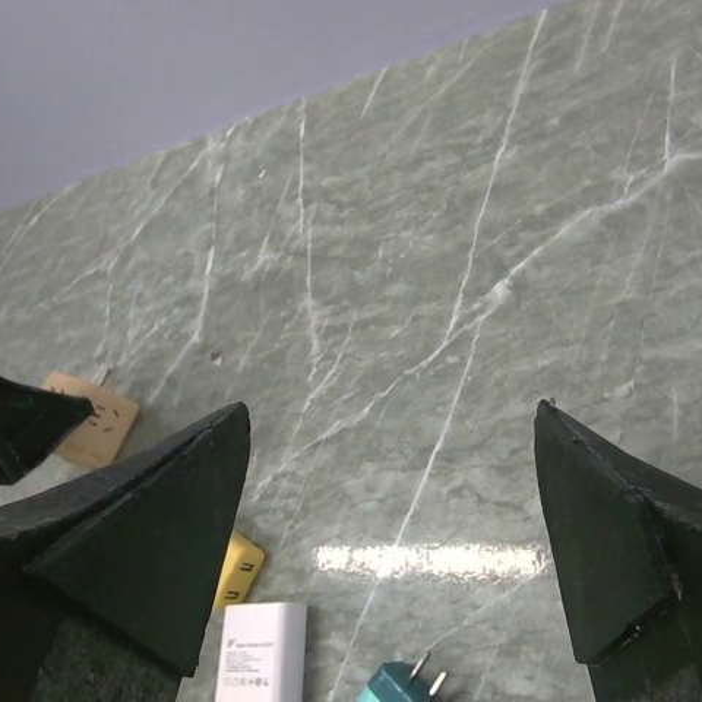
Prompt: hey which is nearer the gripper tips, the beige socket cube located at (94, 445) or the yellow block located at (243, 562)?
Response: The yellow block

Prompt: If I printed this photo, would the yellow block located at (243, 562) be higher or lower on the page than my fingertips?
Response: Lower

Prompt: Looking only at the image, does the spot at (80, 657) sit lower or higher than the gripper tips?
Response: Lower

